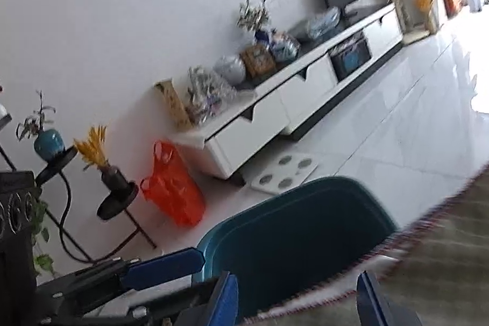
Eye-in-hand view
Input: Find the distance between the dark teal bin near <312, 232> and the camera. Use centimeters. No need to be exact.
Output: That's 40 centimeters.
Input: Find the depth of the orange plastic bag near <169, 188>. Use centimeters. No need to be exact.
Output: I'd say 152 centimeters.
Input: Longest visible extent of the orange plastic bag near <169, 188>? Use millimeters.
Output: I'd say 380 millimeters.
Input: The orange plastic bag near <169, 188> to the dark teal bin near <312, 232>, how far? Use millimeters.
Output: Best guess: 1293 millimeters.
